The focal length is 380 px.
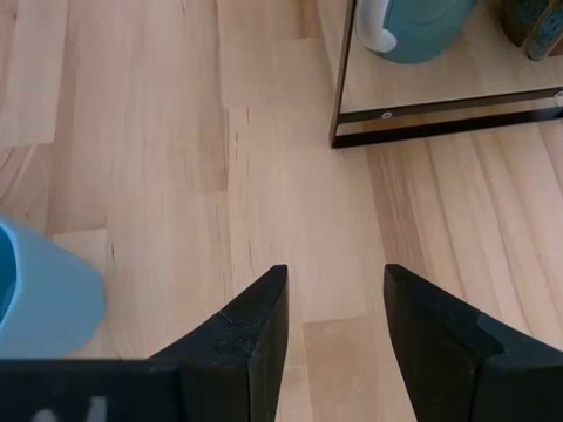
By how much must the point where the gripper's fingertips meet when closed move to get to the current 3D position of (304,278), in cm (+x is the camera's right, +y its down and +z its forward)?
(-0.1, 2.9, 16.5)

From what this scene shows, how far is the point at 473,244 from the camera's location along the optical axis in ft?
0.893

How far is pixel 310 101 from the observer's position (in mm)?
319

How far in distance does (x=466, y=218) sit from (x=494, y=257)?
0.034 m

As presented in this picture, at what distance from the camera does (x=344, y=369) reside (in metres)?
0.251

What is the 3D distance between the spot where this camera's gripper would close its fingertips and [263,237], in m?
0.179

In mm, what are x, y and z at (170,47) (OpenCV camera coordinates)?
(-98, -146, 345)

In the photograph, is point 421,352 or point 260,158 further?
point 260,158

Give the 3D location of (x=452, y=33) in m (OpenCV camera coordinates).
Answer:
(0.116, -0.121, 0.250)

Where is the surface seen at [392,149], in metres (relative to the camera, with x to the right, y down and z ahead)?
(0.089, -0.049, 0.300)

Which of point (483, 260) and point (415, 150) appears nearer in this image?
point (483, 260)

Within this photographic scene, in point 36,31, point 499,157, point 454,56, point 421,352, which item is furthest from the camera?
point 36,31

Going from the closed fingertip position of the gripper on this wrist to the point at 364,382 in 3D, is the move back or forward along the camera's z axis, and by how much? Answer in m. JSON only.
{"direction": "forward", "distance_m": 0.140}

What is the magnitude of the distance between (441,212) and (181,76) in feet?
0.802

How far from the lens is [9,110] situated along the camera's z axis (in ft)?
1.096

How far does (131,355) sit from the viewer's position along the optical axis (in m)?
0.264

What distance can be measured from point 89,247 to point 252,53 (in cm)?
20.9

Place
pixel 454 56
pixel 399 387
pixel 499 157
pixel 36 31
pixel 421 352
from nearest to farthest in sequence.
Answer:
pixel 421 352
pixel 399 387
pixel 454 56
pixel 499 157
pixel 36 31

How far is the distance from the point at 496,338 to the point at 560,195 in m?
0.284

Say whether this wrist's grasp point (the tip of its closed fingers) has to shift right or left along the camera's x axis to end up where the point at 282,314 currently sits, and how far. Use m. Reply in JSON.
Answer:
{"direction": "left", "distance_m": 0.017}

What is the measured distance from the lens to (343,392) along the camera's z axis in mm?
247

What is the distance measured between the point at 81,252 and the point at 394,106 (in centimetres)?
25.1

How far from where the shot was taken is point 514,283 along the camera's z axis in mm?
261

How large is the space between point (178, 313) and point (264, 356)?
0.219 m

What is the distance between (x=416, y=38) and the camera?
0.812 feet

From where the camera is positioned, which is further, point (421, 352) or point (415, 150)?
point (415, 150)

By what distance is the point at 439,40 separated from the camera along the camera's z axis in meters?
0.252
